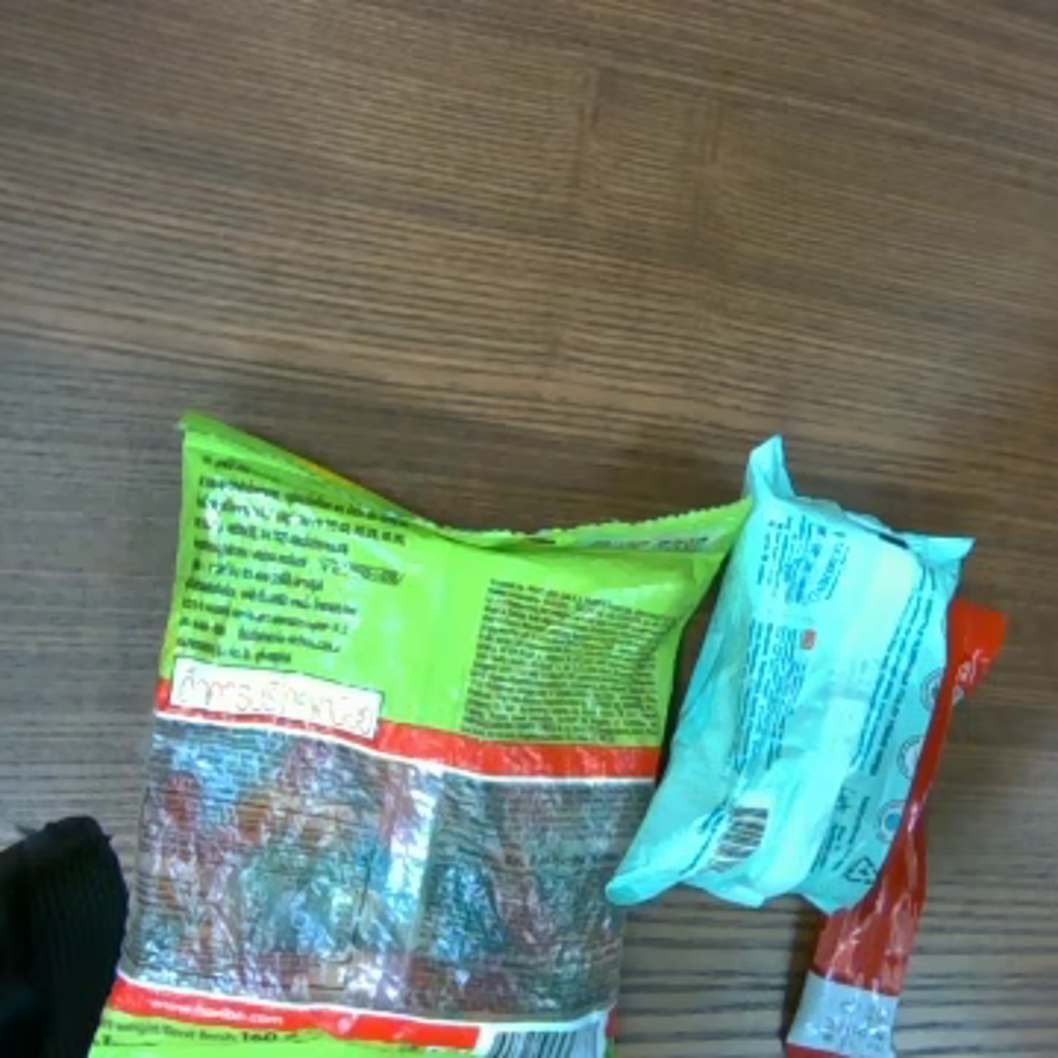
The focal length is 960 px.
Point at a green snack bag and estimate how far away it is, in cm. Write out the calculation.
Location: (412, 689)
Edges: (153, 737), (645, 807)
Span in pixels = sqrt((645 - 153)**2 + (807 - 737)**2) = 497 px
Actual span ~ 12.3 cm
Distance from the camera = focal length * actual span / span in pixels = 960 * 12.3 / 497 = 23.8 cm
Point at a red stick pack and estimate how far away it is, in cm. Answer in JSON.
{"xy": [856, 974], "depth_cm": 28.3}
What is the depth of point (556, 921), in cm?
24.3
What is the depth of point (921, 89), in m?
0.291
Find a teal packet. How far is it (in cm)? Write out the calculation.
Location: (780, 803)
Edges: (737, 900), (866, 515)
Span in pixels = sqrt((866 - 737)**2 + (900 - 515)**2) = 406 px
Actual span ~ 11.0 cm
Distance from the camera = focal length * actual span / span in pixels = 960 * 11.0 / 406 = 26.0 cm
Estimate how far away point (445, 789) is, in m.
0.233
